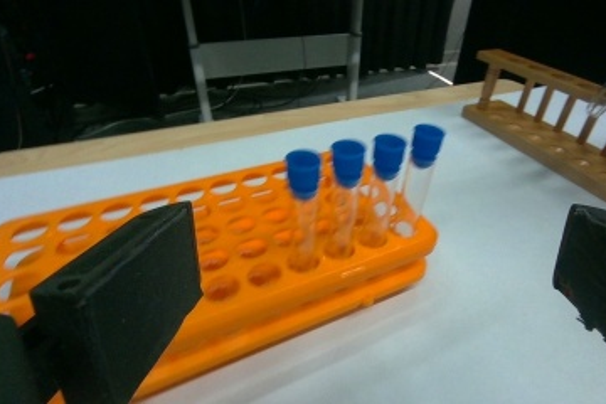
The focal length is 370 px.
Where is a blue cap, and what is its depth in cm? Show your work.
Position in the image: (303, 160)
Edge pixels: (303, 150), (303, 197)
Size in pixels = 197 - 150 = 47 px
Actual size ≈ 2.1 cm
Distance from the camera = focal length × actual size / size in pixels = 370 × 2.1 / 47 = 16.5 cm
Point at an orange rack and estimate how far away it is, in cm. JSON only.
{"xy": [266, 302], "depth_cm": 18.3}
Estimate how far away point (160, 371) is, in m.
0.176
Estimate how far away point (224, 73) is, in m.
1.629
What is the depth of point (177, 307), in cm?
8.0
